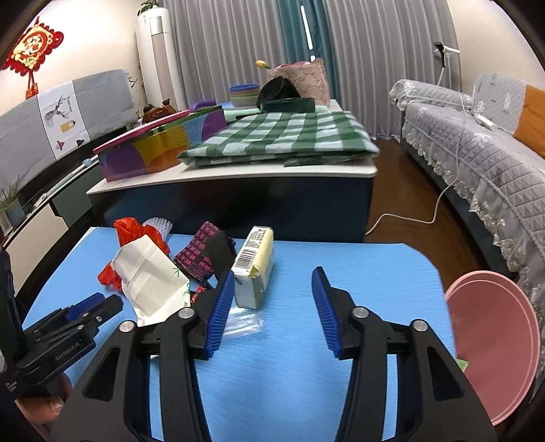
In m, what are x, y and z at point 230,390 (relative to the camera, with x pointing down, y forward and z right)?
(0.146, 0.137, -0.037)

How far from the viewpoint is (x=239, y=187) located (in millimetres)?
250

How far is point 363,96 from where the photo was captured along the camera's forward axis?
5.079 ft

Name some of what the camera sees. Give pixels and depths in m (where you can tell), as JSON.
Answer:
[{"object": "pink bin", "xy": [494, 343]}, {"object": "yellow carton", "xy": [255, 265], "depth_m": 0.185}]

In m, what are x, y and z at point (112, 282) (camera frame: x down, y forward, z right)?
(0.085, 0.228, -0.230)

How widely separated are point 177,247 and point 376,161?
134.6 cm

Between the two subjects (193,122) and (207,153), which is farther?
(193,122)

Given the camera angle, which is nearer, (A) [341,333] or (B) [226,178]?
(A) [341,333]

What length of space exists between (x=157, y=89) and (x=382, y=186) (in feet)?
6.483

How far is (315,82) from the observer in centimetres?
60.3

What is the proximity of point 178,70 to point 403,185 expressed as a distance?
233.3cm

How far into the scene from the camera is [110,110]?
1.060 metres

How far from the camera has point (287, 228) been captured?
0.270 metres

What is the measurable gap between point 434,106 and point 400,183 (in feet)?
2.331

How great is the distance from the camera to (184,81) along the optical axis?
172.0 cm

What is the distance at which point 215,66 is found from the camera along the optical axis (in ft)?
5.356

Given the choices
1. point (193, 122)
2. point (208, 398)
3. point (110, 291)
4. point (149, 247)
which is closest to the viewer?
point (208, 398)

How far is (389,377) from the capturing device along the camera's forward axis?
0.400 ft
